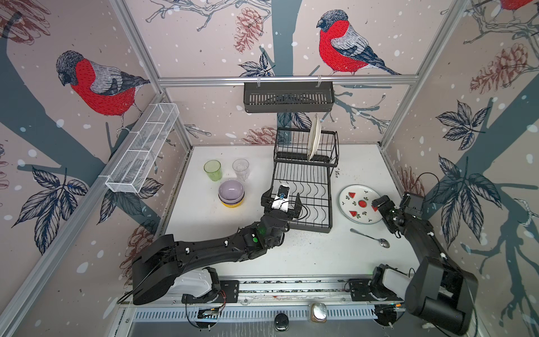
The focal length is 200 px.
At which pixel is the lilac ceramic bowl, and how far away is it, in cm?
(232, 191), 95.9 cm
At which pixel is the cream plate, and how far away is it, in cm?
(314, 140), 76.7 cm
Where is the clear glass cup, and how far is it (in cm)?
(241, 166), 108.6 cm
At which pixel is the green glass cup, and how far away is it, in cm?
(212, 168), 102.7 cm
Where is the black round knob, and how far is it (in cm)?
(281, 322), 60.7 cm
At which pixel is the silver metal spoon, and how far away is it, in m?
(384, 242), 0.867 m
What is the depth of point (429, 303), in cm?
41.2
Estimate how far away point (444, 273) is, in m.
0.438
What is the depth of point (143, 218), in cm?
87.5
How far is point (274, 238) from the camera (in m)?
0.586
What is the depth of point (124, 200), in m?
0.766
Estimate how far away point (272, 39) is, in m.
0.846
